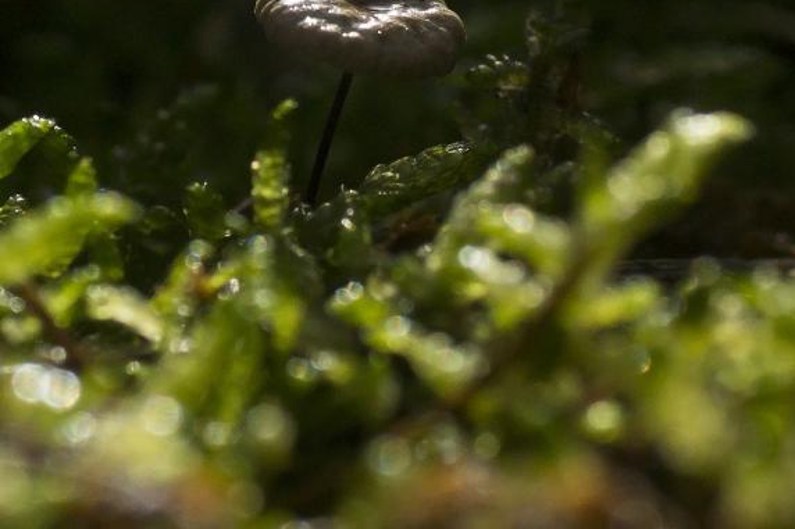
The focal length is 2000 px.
**From this vantage point, how far off is the mushroom at <357, 29> in meters? Just the number.**
0.122

**Please tell me the depth of the mushroom stem at <327, 138> as seen from the camera. I need it in meters. Just the number.**
0.127

**distance from camera to the spot at pixel <753, 365> in meters? Just the number.**
0.094

**camera to the spot at pixel <539, 400> distance pls
I need it in meters. Just the number.**
0.095

